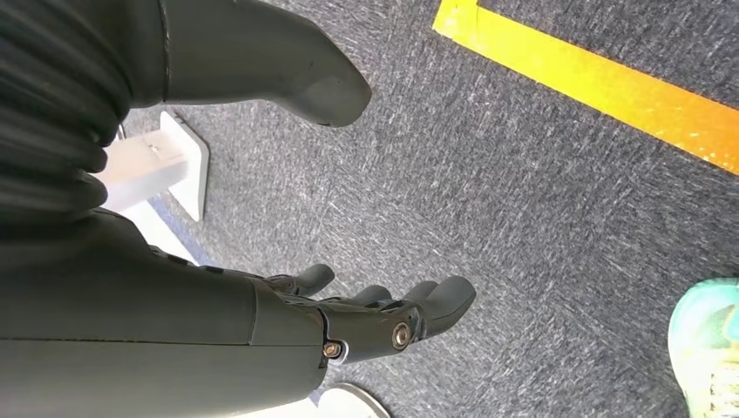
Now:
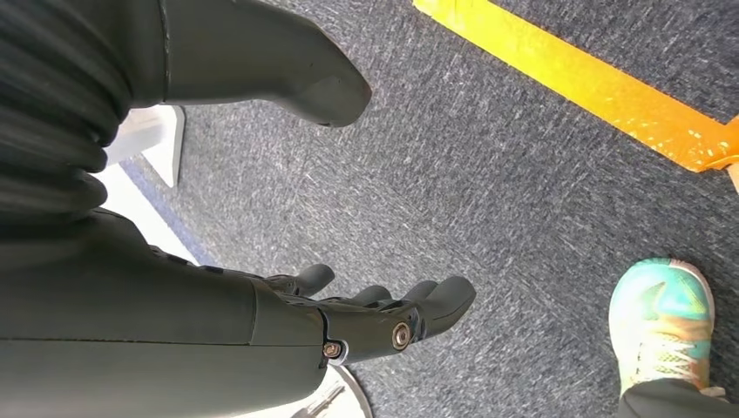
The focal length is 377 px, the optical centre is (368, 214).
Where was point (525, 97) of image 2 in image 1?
[556, 114]
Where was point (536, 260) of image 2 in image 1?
[579, 284]
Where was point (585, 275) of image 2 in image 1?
[636, 298]
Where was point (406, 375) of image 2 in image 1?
[443, 410]
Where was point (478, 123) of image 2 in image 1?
[508, 142]
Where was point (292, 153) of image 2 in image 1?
[315, 183]
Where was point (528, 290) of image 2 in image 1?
[573, 316]
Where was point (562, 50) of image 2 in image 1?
[594, 63]
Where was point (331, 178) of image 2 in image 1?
[356, 206]
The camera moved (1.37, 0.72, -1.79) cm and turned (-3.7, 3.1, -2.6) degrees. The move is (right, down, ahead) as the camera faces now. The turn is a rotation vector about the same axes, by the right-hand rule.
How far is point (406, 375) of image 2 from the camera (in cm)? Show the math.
Same point in image 1: (443, 410)
Lens distortion: small
With the camera's turn undone = (443, 410) rotated by (3.7, -3.1, 2.6) degrees = (412, 381)
Shift in x = 412 - 406 = 6 px, too small to triangulate
Depth by eye ≈ 87.4 cm
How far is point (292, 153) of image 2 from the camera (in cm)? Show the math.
Same point in image 1: (315, 183)
Lens distortion: small
With the camera's turn undone = (315, 183) rotated by (3.7, -3.1, 2.6) degrees = (296, 155)
Shift in x = 296 - 292 = 4 px, too small to triangulate
Depth by eye ≈ 88.7 cm
